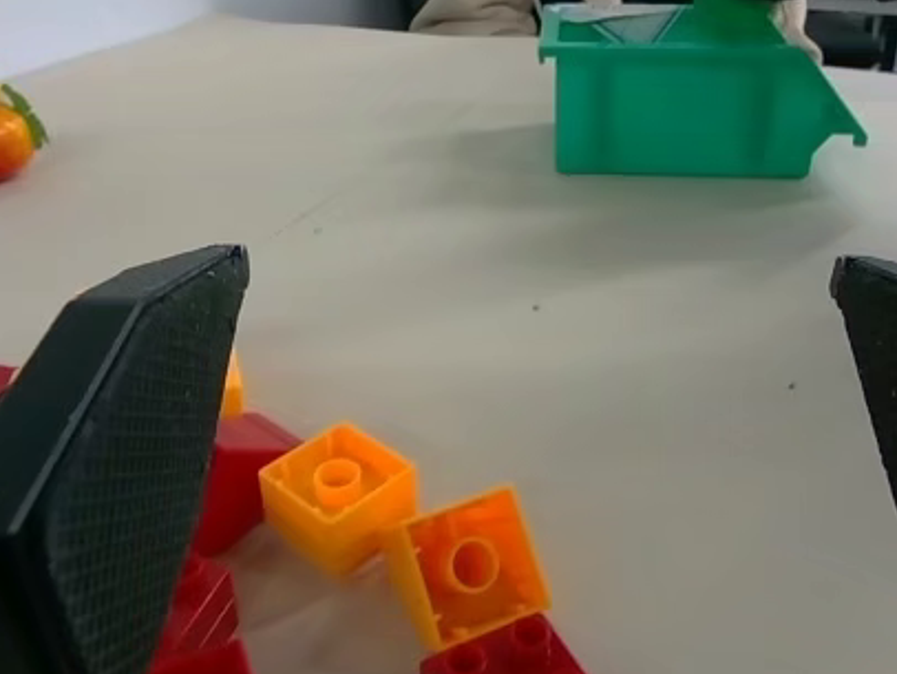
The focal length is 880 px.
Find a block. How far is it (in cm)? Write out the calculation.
Pixel: (341, 489)
Edge pixels: (288, 543), (384, 447)
Size in pixels = √((384 - 288)² + (543 - 447)²) = 136 px
Actual size ≈ 3.5 cm
Distance = focal length · actual size / size in pixels = 880 · 3.5 / 136 = 22.6 cm
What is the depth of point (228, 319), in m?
0.096
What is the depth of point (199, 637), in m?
0.193
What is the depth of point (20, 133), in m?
0.509
